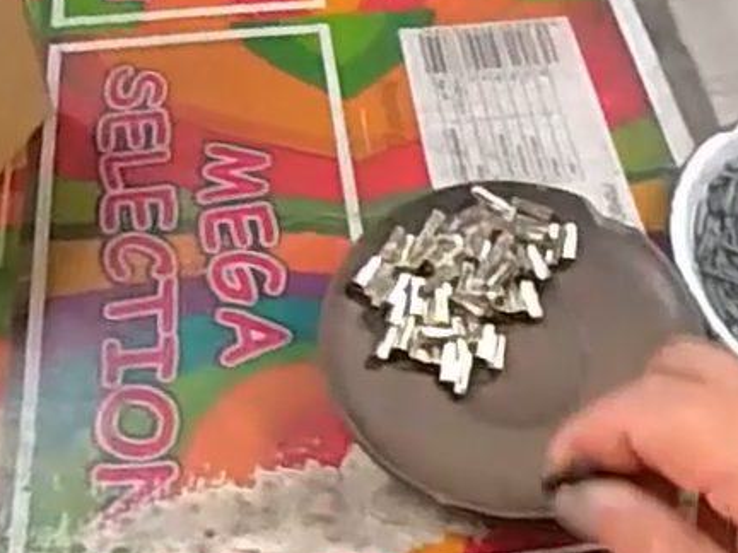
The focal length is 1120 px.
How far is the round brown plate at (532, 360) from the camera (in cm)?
35.3
